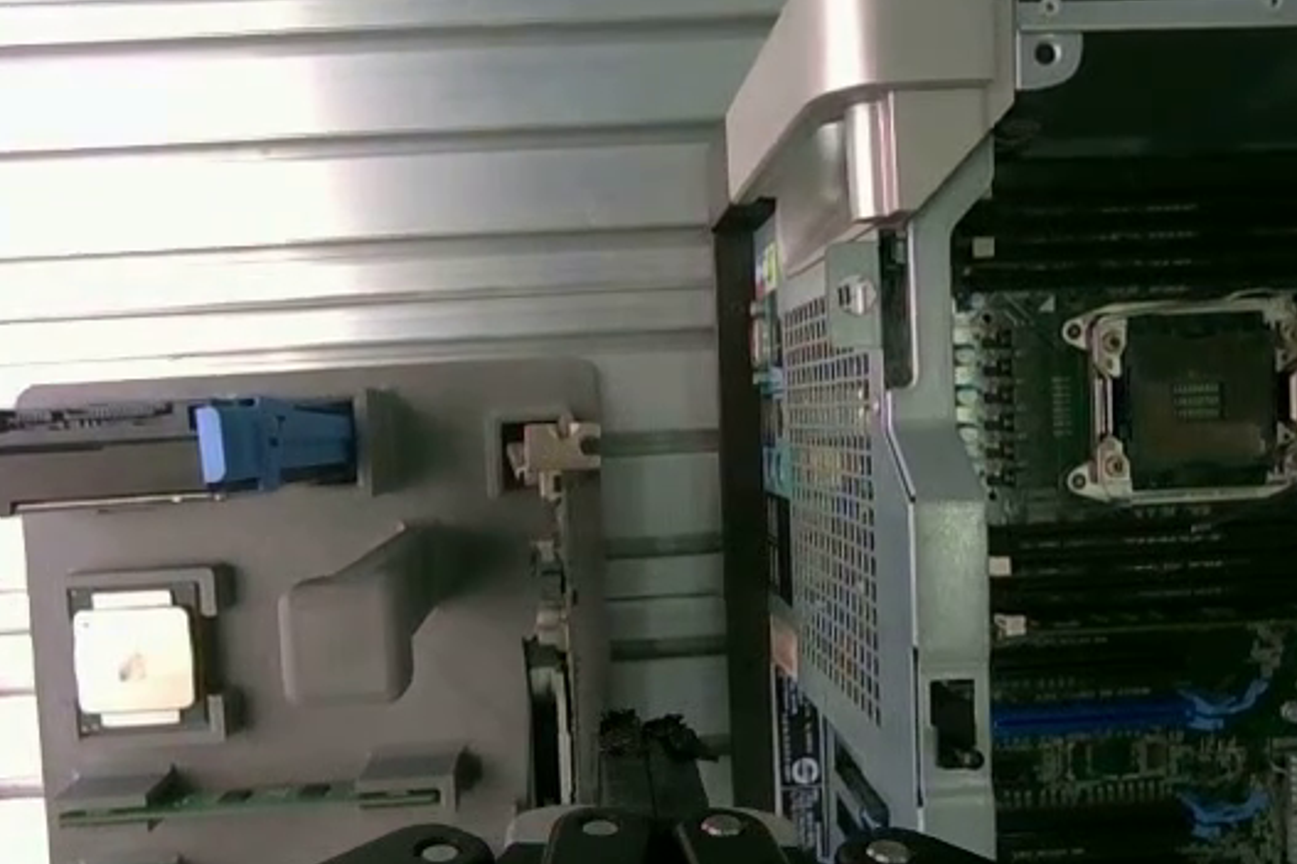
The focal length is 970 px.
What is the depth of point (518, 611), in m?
0.37
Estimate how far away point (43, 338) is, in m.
0.37
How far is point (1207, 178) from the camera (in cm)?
35.7
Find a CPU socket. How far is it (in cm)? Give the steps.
Location: (1199, 382)
Edges: (1189, 303), (1195, 500)
Apparent span = sqrt((1195 - 1189)^2 + (500 - 303)^2) = 197 px
Actual span: about 7.4 cm
Distance from the camera = focal length * actual span / apparent span = 970 * 7.4 / 197 = 36.4 cm
